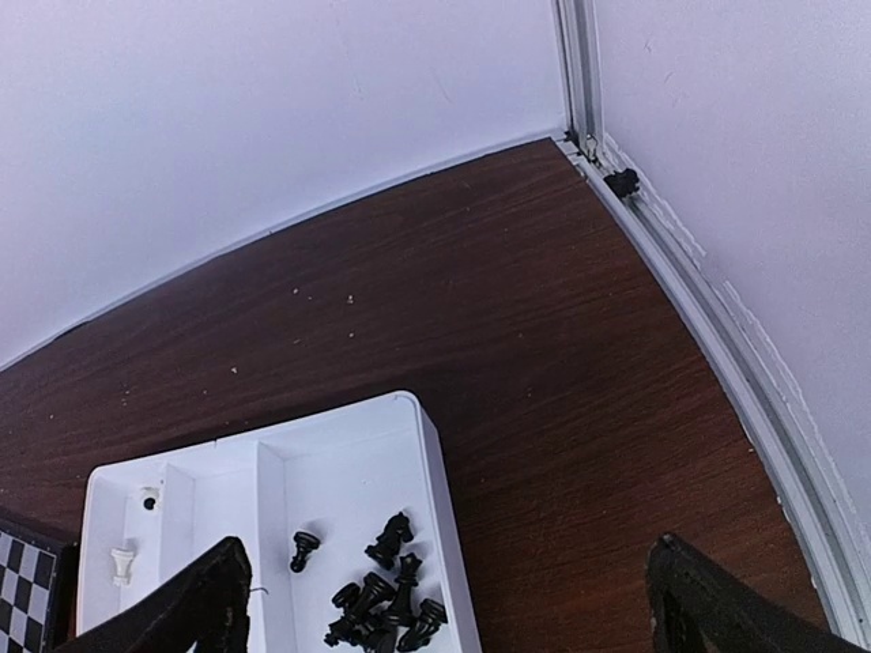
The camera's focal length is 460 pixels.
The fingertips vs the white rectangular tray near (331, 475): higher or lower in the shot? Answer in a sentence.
The fingertips are lower in the shot.
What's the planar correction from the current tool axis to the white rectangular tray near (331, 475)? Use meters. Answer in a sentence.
To line the gripper up with the white rectangular tray near (331, 475) in its own frame, it should move 0.070 meters to the left and 0.104 meters down.
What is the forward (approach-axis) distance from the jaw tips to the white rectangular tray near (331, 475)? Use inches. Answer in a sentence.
Along the gripper's pointing direction, the white rectangular tray near (331, 475) lies ahead of the fingertips by 5.6 inches.
